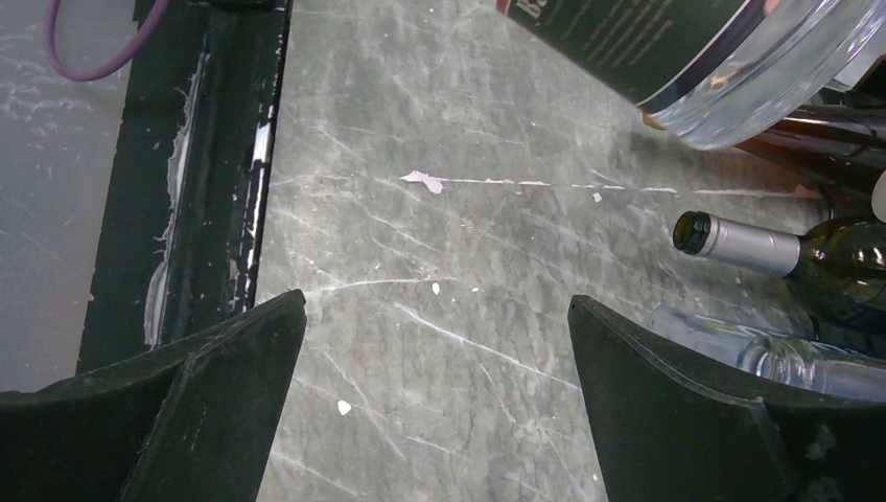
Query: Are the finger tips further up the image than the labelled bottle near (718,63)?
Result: no
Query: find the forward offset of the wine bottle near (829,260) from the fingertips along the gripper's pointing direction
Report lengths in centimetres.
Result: 9.3 cm
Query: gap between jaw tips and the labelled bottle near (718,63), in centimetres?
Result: 13.2 cm
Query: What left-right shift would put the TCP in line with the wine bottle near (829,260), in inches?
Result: 9.4 in to the right
